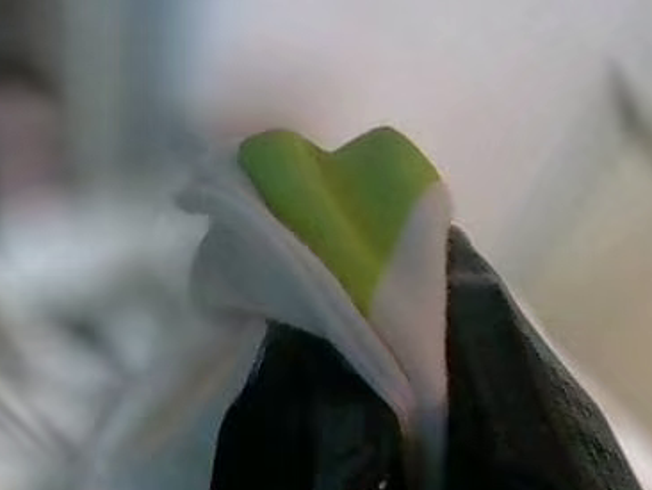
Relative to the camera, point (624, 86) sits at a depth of 0.343 m.
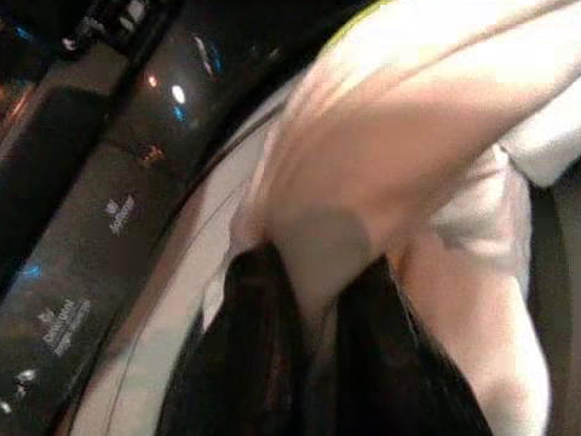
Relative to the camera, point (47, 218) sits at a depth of 0.358 m.
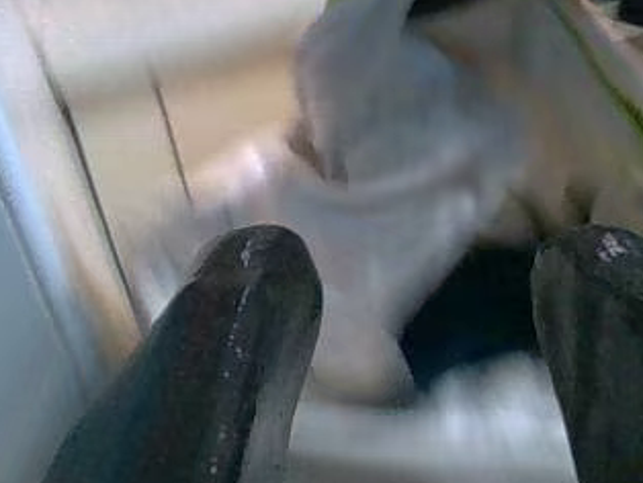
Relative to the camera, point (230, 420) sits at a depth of 0.066 m.
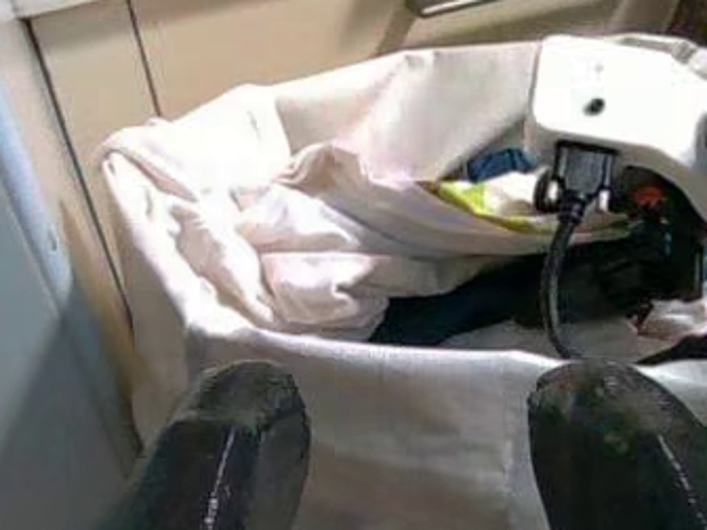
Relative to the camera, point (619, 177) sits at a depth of 0.343 m.
